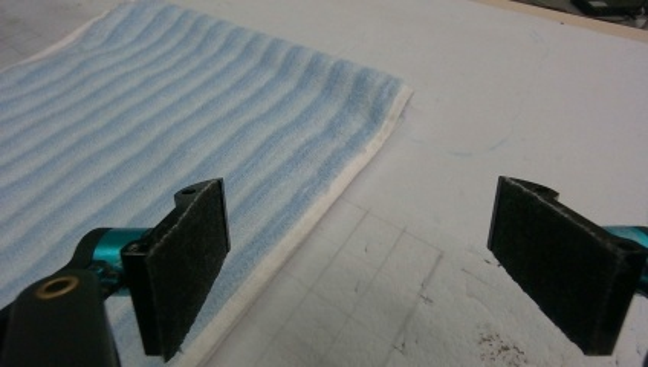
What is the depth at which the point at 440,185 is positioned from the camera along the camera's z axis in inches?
6.91

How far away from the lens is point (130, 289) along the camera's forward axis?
6.5 centimetres

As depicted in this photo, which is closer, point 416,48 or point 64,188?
point 64,188

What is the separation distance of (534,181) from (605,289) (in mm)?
130

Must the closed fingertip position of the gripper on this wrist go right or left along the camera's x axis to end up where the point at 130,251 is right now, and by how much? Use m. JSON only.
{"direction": "left", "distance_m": 0.046}

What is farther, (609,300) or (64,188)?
(64,188)

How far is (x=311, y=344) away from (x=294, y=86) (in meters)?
0.169

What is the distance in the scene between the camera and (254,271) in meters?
0.147

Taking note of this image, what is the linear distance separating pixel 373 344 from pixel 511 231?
0.070 m

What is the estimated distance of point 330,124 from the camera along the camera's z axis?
0.208m

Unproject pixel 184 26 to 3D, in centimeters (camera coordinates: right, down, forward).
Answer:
(-12.4, -13.9, 29.3)

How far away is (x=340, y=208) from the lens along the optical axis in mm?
168

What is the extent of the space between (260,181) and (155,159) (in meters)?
0.066

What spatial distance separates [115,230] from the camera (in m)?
0.077

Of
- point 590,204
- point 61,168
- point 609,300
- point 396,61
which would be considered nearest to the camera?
point 609,300

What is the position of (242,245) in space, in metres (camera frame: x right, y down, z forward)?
(-0.038, 0.029, 0.156)

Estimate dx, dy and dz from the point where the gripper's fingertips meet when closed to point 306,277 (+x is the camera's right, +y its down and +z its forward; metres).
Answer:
(-0.016, 0.035, 0.033)

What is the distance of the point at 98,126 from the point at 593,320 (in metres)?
0.254

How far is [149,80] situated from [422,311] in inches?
9.31

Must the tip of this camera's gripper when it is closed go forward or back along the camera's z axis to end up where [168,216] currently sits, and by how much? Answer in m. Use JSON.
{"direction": "back", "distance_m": 0.034}

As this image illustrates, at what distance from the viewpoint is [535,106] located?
0.215 m

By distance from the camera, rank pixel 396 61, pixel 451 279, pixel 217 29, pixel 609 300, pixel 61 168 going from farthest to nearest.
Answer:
pixel 217 29 → pixel 396 61 → pixel 61 168 → pixel 451 279 → pixel 609 300

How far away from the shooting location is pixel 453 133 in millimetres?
200

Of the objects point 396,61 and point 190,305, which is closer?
point 190,305

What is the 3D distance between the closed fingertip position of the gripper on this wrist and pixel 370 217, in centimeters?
5.5

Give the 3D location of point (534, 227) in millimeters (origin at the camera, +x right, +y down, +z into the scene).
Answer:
(51, 11, 80)

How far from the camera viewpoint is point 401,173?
0.182 metres
